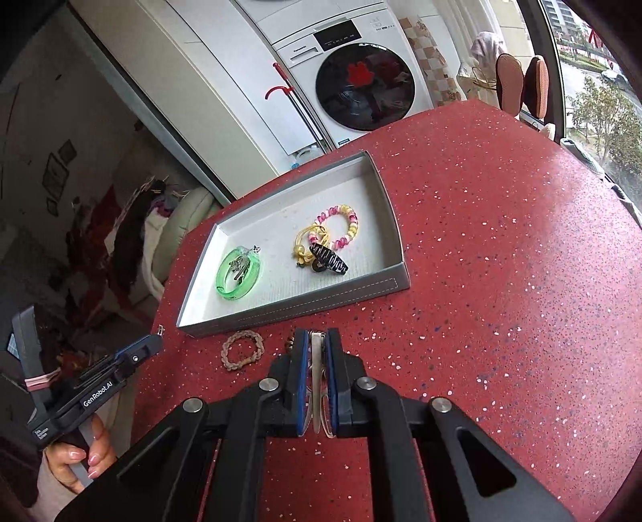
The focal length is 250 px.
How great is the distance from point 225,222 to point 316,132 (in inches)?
31.93

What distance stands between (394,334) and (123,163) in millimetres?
1954

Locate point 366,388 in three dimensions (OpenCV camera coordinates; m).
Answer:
(0.017, 0.036, 0.071)

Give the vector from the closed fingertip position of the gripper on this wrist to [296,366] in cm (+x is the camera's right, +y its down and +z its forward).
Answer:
(-0.7, -0.3, -4.5)

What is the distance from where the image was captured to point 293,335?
238 mm

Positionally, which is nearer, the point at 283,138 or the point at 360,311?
the point at 360,311

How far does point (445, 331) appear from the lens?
16.7cm

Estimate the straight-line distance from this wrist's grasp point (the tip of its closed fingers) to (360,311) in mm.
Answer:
96

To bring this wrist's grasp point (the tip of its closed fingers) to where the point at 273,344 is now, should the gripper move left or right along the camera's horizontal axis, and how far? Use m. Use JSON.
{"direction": "left", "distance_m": 0.043}

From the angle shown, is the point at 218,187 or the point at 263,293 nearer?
the point at 263,293

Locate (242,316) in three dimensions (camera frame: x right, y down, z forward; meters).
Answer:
(-0.073, 0.043, 0.245)

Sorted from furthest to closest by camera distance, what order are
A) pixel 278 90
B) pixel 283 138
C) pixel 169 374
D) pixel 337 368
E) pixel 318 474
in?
pixel 283 138, pixel 278 90, pixel 169 374, pixel 318 474, pixel 337 368

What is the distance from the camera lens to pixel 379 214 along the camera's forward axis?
27.1 centimetres

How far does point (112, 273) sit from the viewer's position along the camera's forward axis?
1.004m

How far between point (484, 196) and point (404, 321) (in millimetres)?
166

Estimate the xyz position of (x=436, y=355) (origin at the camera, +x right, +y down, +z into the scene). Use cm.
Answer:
(9.1, 6.0, 16.0)

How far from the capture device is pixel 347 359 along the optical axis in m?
0.092

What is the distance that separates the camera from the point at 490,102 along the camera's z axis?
0.598 metres

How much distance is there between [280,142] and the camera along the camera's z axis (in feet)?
4.048

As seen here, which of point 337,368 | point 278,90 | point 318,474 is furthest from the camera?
point 278,90

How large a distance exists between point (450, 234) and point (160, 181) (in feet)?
4.752

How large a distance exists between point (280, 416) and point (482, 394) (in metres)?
0.145

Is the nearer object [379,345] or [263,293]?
[379,345]

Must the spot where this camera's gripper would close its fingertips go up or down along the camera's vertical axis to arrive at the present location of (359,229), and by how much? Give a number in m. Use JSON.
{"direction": "up", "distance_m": 0.086}

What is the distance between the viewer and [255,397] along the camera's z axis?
0.069 m

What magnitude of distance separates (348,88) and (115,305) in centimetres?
176.1

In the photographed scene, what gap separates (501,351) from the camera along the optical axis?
0.133m
